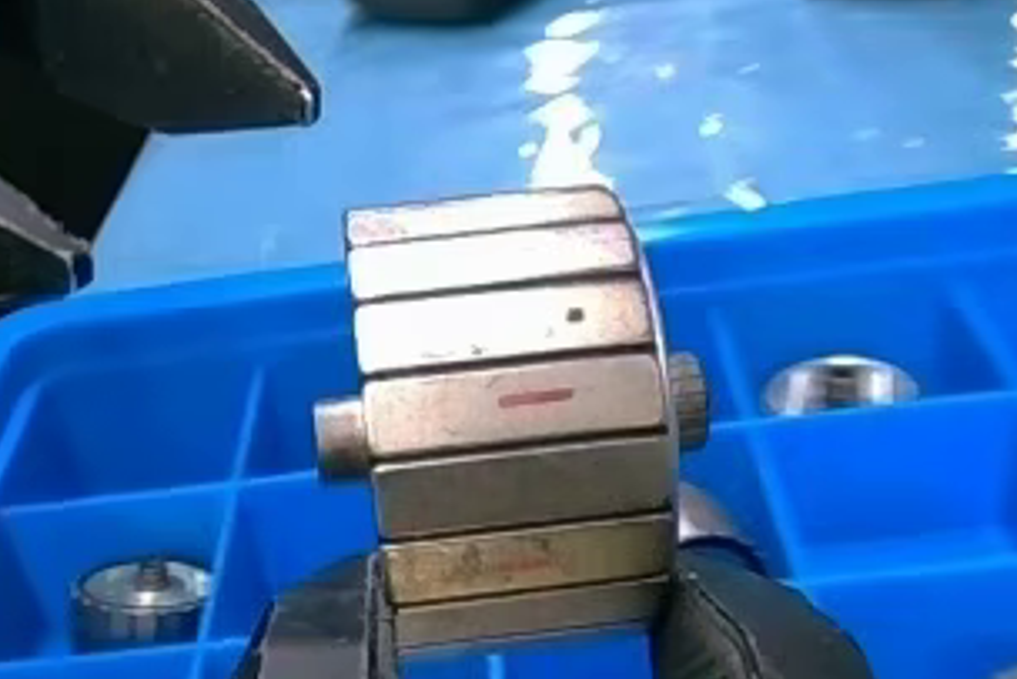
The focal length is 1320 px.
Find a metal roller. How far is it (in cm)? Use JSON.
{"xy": [523, 419], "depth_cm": 9.8}
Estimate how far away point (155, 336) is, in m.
0.307
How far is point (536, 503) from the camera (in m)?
0.099
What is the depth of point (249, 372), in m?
0.309
